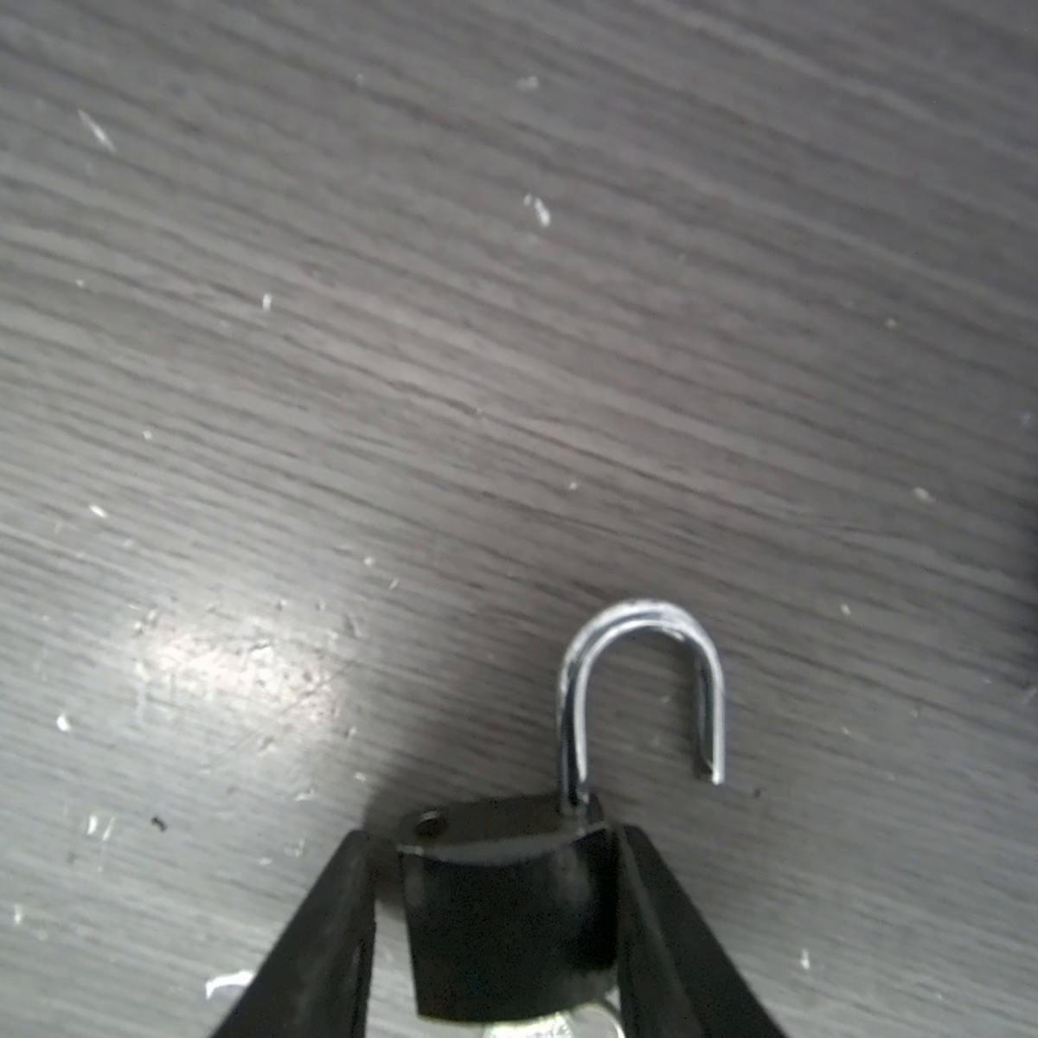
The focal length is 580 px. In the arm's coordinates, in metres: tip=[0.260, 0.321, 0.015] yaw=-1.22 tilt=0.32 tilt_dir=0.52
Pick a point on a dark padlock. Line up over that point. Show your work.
Dark padlock: pixel (507, 867)
Spot straight below the gripper: (488, 859)
Gap right in the picture ≈ 0.003 m
Gap up in the picture ≈ 0.006 m
Picture right, in the arm's axes = (cos(yaw), sin(yaw)) = (cos(-1.22), sin(-1.22)) = (0.344, -0.939)
Picture up, in the arm's axes = (-sin(yaw), cos(yaw)) = (0.939, 0.344)
Move = gap right · picture right + gap up · picture up = 0.003 · (0.344, -0.939) + 0.006 · (0.939, 0.344) = (0.007, -0.001) m
New position = tip + move = (0.260, 0.321) + (0.007, -0.001) = (0.267, 0.320) m
Length of the move = √(0.007² + (-0.001)²) = 0.007 m
Lined up before the move (within 0.02 m)? 0.007 < 0.02, so yes
